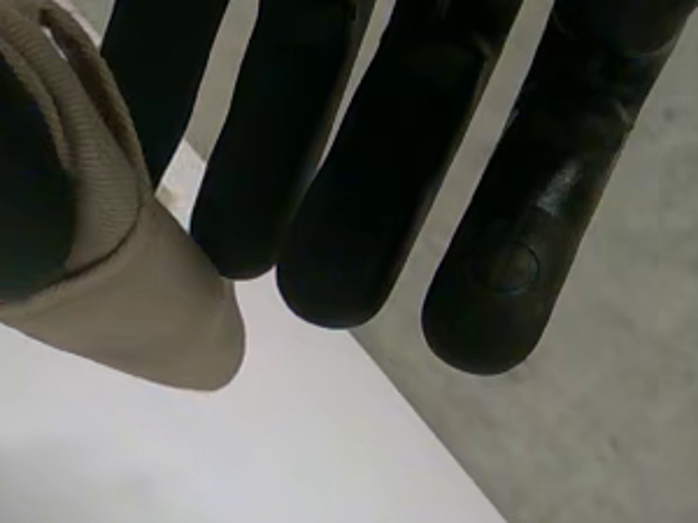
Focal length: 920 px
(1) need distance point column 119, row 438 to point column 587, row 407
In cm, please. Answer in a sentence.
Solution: Point column 119, row 438 and point column 587, row 407 sit about 36.4 cm from each other.
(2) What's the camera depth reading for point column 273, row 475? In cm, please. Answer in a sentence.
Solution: The depth of point column 273, row 475 is 40.3 cm.
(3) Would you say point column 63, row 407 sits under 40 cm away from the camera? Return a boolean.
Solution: true
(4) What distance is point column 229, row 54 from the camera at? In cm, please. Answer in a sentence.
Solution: From the lens, point column 229, row 54 is about 71.1 cm away.
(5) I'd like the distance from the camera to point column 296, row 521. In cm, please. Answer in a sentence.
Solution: The range from the camera to point column 296, row 521 is 39.1 cm.
